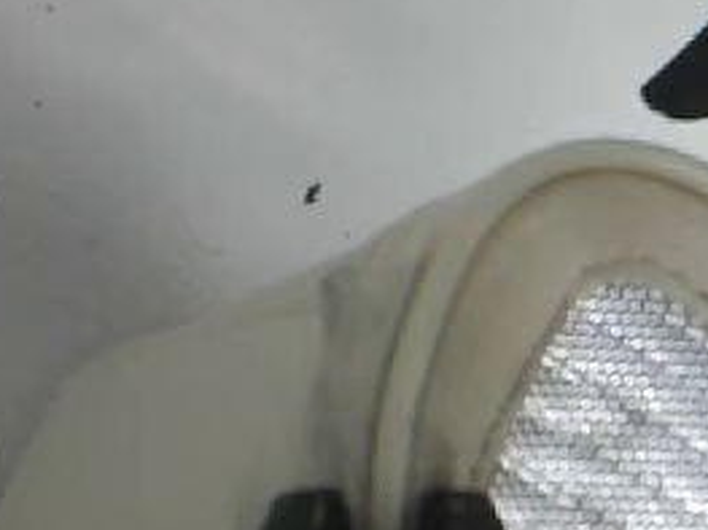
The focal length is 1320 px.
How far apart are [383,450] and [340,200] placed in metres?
0.17

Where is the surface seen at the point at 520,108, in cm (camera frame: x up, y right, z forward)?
(3.6, 3.8, 30.4)

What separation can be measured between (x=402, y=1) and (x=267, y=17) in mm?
33

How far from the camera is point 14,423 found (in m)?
0.25

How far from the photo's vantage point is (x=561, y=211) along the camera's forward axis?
0.13 m

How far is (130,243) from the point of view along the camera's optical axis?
0.860ft

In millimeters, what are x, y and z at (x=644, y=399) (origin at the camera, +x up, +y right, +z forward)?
(-13, 28, 127)

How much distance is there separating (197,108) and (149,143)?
0.01 meters

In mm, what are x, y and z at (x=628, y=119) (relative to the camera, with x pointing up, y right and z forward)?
(35, 66, 316)

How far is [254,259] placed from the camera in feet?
0.89

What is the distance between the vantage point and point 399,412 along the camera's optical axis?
0.12 meters

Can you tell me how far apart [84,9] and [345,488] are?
17.4 centimetres

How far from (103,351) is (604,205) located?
0.486ft

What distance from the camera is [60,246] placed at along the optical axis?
25.6 centimetres

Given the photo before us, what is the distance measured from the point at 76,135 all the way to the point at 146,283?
32mm

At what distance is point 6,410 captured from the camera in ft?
0.81

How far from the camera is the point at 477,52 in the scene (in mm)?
302

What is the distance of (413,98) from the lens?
0.962 feet
